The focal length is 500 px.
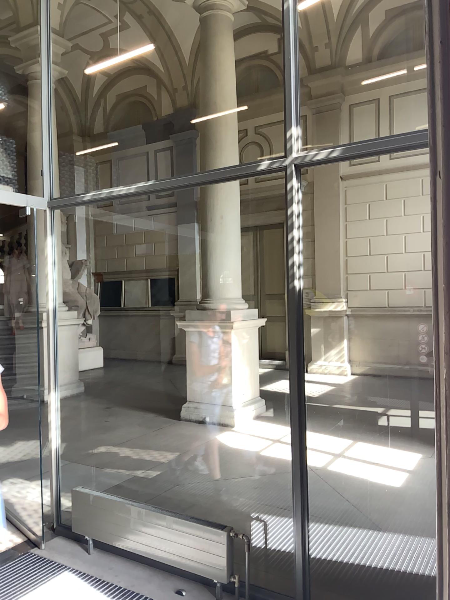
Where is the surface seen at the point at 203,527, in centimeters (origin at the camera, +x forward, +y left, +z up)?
(277, 11, -129)

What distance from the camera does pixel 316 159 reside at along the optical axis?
2529 mm

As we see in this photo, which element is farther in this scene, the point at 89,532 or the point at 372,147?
the point at 89,532

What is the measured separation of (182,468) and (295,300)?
2829 millimetres

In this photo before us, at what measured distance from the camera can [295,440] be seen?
257 cm

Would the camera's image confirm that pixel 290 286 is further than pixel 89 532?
No

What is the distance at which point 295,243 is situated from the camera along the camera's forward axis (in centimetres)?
249

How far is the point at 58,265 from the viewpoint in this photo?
364cm

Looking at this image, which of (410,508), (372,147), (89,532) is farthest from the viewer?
(410,508)

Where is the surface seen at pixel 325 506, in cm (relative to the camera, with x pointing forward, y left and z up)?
(375, -76, -159)

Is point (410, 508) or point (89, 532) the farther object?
point (410, 508)

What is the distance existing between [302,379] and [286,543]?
55.5 inches

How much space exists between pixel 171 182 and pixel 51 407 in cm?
183

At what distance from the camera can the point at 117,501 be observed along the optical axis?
3.08m

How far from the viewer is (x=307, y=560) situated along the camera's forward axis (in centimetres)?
267

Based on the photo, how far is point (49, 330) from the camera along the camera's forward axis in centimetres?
355

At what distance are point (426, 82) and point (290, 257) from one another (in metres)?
1.06

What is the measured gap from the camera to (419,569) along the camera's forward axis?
9.67ft

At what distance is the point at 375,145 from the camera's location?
2.36 meters

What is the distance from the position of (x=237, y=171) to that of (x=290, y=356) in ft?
3.44

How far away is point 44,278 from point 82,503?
1.56m

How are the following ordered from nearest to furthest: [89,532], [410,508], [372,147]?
[372,147] → [89,532] → [410,508]

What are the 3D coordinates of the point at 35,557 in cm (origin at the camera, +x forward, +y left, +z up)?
(318, 120, -168)
